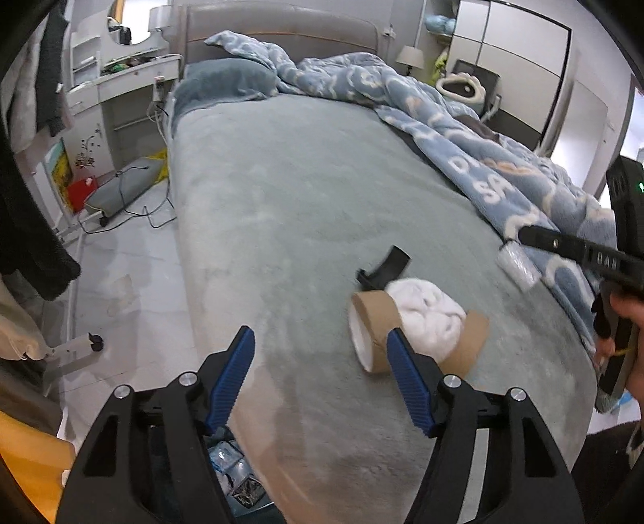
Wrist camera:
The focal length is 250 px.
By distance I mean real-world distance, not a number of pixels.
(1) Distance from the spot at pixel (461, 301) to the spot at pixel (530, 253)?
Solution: approximately 0.183 meters
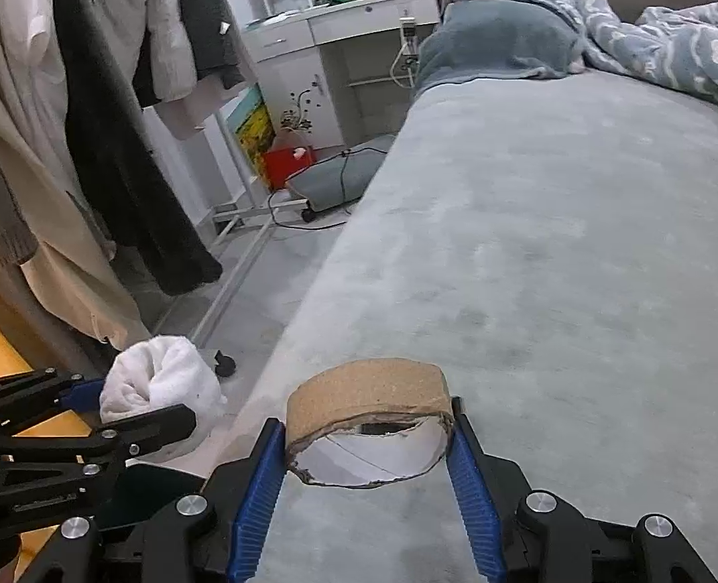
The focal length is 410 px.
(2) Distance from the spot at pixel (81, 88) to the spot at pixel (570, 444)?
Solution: approximately 0.734 meters
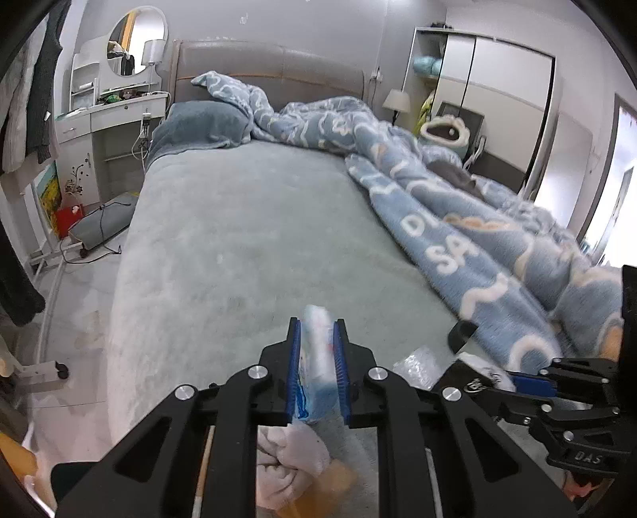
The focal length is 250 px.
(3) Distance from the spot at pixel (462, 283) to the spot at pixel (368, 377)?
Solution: approximately 0.249 meters
